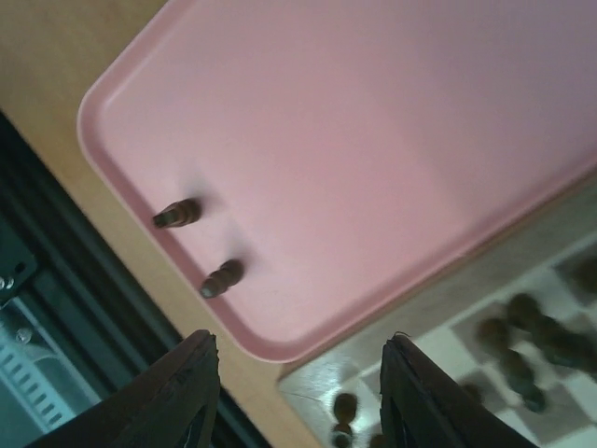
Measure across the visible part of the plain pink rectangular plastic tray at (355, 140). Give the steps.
True span ≈ 27.8 cm
Edge pixels: (105, 180), (574, 180)
Apparent span = 574 - 105 = 469 px
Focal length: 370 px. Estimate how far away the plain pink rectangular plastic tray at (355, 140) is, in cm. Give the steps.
Depth = focal length * true span / apparent span = 370 * 27.8 / 469 = 21.9 cm
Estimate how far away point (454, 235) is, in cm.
21.6
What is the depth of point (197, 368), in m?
0.08
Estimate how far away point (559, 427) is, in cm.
20.5
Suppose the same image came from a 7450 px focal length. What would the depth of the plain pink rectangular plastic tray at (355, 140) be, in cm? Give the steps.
Depth = focal length * true span / apparent span = 7450 * 27.8 / 469 = 441.6 cm
